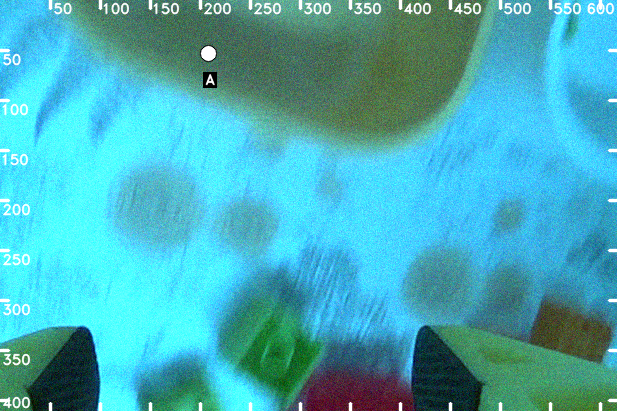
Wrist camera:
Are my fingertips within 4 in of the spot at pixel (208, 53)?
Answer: No.
